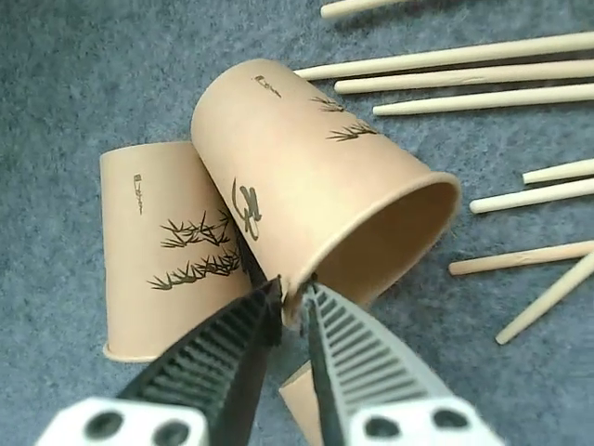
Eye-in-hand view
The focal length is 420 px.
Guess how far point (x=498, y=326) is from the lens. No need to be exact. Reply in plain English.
Roughly 0.18 meters.
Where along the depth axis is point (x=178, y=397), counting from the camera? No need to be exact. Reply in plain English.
Approximately 0.08 meters.
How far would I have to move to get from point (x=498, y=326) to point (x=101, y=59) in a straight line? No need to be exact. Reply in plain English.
Roughly 0.25 meters in a straight line.
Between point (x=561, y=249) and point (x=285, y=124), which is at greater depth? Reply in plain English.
My answer is point (x=561, y=249).
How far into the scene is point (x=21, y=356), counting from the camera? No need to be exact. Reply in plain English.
Its depth is about 0.33 meters.
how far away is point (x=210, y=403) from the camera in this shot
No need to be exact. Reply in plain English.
Its depth is about 0.08 meters.
